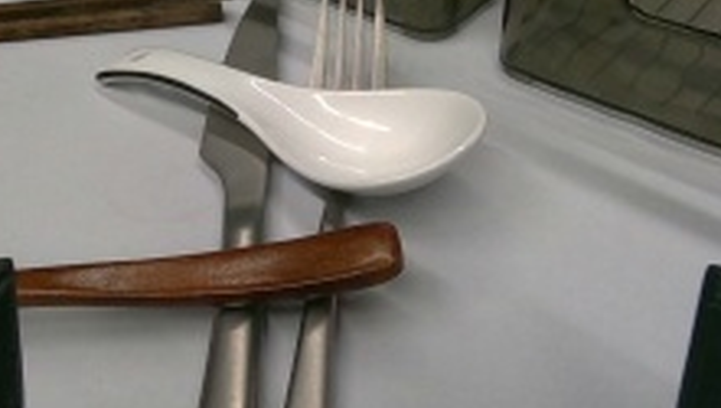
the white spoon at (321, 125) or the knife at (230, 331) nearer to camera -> Going with the knife.
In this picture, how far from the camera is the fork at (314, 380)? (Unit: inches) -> Estimated at 5.7 in.
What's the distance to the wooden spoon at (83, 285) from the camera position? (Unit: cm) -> Looks like 15.1 cm.
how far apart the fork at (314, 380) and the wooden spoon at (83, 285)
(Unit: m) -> Roughly 0.056 m in a straight line.
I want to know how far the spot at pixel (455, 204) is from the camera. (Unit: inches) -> Its depth is about 7.3 in.
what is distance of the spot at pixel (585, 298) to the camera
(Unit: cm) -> 16.4 cm.
